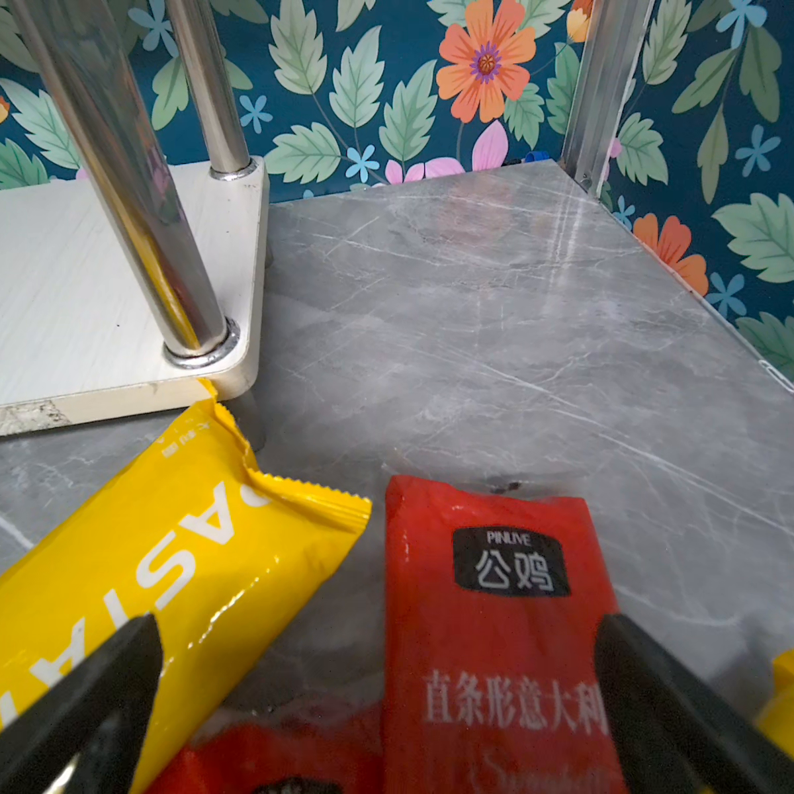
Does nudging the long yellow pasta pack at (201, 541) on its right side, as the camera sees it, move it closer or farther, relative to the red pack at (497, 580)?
farther
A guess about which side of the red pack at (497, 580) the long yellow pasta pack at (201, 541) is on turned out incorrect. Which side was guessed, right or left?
right
